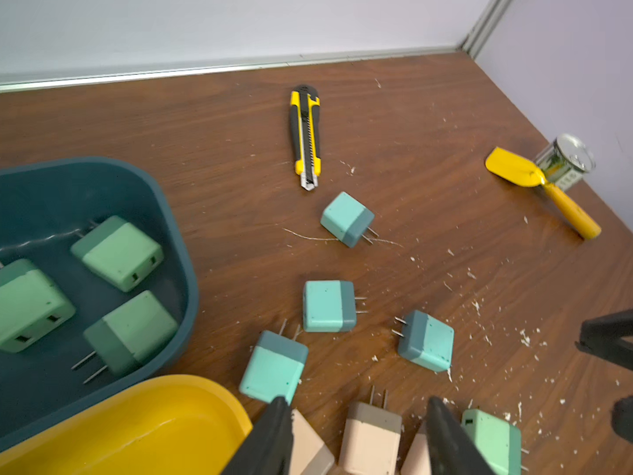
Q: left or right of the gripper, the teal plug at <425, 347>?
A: Right
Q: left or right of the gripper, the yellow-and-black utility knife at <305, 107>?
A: Left
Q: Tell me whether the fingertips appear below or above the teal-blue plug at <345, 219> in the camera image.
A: Below
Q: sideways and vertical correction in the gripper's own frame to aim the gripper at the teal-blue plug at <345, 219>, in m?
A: Left by 0.008 metres, then down by 0.042 metres
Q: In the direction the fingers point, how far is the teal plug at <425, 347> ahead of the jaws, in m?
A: 0.137 metres
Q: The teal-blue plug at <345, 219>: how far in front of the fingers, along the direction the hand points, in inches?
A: 8.9 inches
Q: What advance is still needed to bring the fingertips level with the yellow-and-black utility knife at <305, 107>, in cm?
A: 35.7 centimetres
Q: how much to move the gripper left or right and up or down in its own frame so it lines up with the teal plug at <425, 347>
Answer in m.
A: Right by 0.066 metres, then down by 0.122 metres
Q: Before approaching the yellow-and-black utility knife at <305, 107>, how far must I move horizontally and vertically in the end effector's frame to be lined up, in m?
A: Left by 0.064 metres, then up by 0.051 metres
